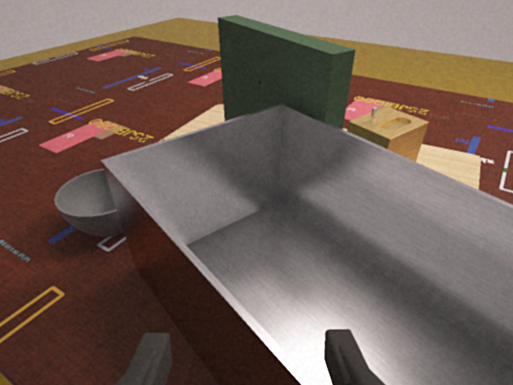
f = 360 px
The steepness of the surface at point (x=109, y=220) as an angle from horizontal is 80 degrees.
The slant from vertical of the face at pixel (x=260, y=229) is 90 degrees.
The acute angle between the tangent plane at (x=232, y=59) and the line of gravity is 0 degrees.
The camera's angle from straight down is 55 degrees.
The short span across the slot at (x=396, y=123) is 2.2 centimeters.
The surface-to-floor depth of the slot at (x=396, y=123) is 0.5 centimeters.
